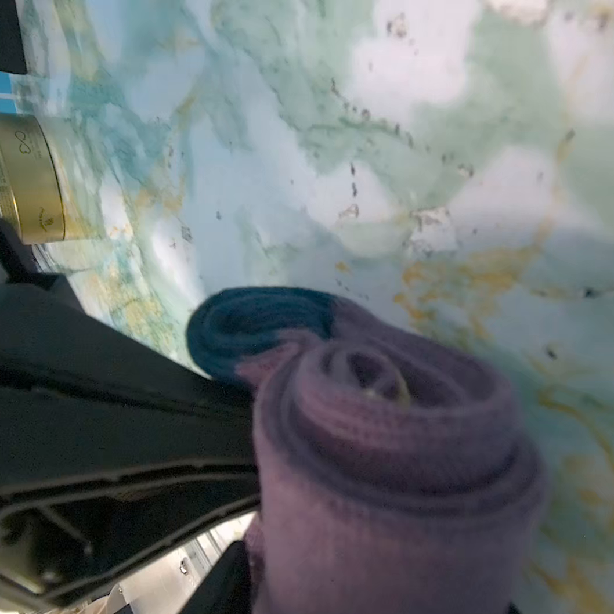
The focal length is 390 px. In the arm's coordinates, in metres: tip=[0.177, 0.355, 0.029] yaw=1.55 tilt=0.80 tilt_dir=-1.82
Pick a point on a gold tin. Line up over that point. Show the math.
Gold tin: pixel (8, 138)
Spot straight below the gripper: (396, 514)
Gap right in the picture: about -0.357 m
Gap up in the picture: about 0.123 m
Picture right, in the arm's axes = (cos(yaw), sin(yaw)) = (cos(1.55), sin(1.55)) = (0.021, 1.000)
Picture up, in the arm's axes = (-sin(yaw), cos(yaw)) = (-1.000, 0.021)
Move = gap right * picture right + gap up * picture up = -0.357 * (0.021, 1.000) + 0.123 * (-1.000, 0.021) = (-0.130, -0.354) m
New position = tip + move = (0.177, 0.355) + (-0.130, -0.354) = (0.047, 0.001) m
Length of the move = sqrt((-0.130)^2 + (-0.354)^2) = 0.377 m
Lined up to begin with (within 0.02 m)? 0.377 >= 0.02, so no
